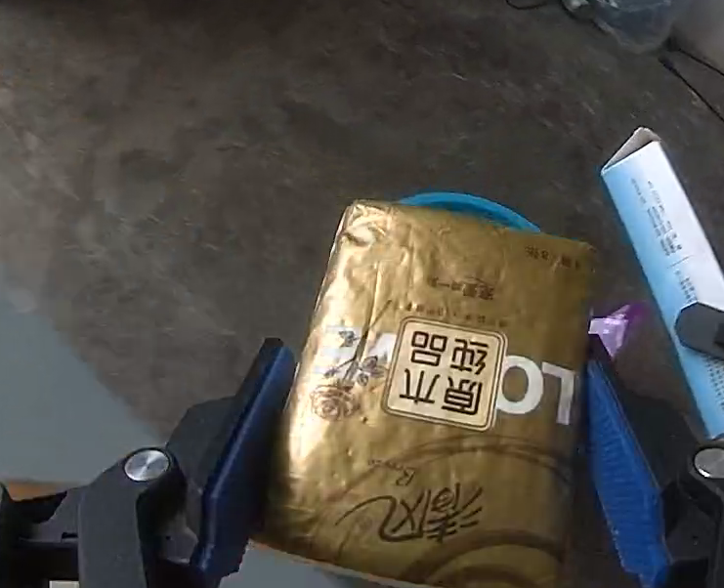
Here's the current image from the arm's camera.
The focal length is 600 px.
Operator: Compute the depth of the gold tissue pack at (431, 412) in camera coordinates.
Robot: 0.10 metres.
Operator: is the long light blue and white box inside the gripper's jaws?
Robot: No, it's off to the right, outside the jaws.
Operator: Looking at this photo, what's the depth of the surface at (432, 562)?
Robot: 0.09 metres.
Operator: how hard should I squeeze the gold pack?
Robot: Go gently, since it's a soft pack and will crush if squeezed hard.
Operator: Tell me if the surface at (166, 173) is farther away than the surface at (693, 581).
Robot: Yep.
Operator: The surface at (720, 538) further away than the surface at (466, 95)?
Robot: Nope.
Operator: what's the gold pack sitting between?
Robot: the two gripper jaws
